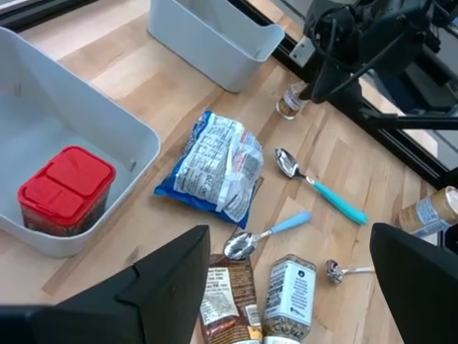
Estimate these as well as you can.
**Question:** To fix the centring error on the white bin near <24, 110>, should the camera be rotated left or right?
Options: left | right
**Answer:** left

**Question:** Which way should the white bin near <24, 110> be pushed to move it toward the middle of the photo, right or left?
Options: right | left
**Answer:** right

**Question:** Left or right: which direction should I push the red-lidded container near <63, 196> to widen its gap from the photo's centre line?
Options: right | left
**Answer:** left

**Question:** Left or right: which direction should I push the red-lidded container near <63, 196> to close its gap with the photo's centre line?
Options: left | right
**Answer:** right

